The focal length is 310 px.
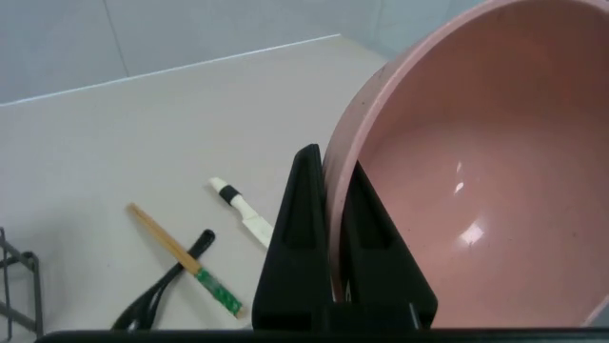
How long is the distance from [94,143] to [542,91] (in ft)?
2.025

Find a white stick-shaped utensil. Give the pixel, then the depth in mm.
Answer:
[243,212], 440 mm

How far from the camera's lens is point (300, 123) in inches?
24.94

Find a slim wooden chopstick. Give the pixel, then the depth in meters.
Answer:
(182, 256), 0.373 meters

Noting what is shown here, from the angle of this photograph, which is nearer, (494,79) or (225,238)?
(494,79)

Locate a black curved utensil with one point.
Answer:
(146, 302)

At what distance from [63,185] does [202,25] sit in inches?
17.88

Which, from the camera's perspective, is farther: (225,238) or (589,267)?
(225,238)

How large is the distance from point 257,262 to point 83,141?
393 mm

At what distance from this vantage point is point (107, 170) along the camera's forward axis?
49.3 cm

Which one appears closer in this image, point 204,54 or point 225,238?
point 225,238

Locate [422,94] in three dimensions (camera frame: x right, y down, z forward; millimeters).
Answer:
(49, -33, 127)

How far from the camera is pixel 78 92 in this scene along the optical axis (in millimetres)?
641

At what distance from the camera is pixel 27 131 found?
1.784ft

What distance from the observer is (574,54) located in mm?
111

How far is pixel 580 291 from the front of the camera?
0.139 m

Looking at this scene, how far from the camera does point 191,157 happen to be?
532 mm

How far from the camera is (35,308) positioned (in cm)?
33.1

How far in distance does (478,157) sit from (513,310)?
0.073 m

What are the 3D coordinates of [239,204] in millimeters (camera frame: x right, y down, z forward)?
(-93, 40, 450)
